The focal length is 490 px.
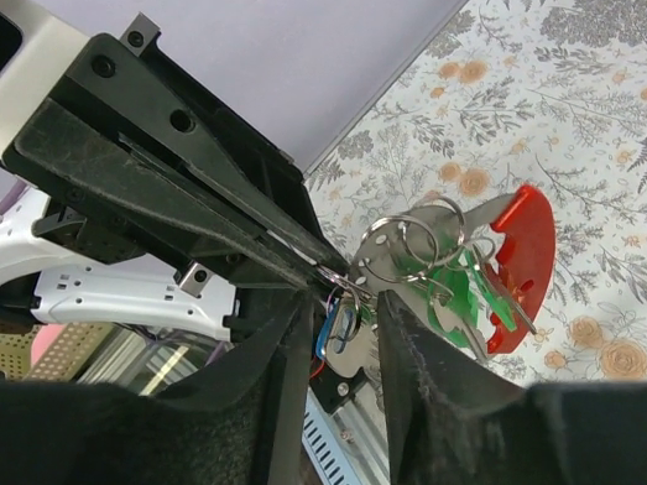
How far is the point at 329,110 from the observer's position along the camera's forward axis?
81.1 centimetres

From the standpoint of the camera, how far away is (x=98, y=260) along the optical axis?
341 mm

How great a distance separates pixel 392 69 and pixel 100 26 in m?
0.439

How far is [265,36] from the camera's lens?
0.693 m

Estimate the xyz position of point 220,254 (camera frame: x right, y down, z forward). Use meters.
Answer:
(-0.041, 0.005, 0.199)

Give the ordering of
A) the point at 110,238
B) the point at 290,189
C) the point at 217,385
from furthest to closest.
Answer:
the point at 110,238
the point at 290,189
the point at 217,385

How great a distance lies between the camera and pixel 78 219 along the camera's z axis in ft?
1.006

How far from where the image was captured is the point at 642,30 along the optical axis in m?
0.529

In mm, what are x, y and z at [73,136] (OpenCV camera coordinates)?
(-86, -37, 171)

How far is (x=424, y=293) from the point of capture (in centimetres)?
16.8

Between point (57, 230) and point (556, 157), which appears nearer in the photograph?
point (57, 230)

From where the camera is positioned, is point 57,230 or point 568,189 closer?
point 57,230

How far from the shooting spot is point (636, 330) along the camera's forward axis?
0.415m

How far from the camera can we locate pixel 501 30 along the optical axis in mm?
659

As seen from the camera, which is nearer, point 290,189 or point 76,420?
point 76,420

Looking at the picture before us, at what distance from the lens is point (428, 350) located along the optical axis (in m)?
0.094

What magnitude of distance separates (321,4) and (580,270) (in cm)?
51.2

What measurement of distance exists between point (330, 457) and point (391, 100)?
0.505m

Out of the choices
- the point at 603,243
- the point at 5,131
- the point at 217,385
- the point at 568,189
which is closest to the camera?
the point at 217,385

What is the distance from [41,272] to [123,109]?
389 mm

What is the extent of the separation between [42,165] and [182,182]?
0.048 metres

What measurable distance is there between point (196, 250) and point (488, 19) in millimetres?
647

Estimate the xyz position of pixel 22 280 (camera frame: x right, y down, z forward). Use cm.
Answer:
(-28.9, 3.6, 47.7)
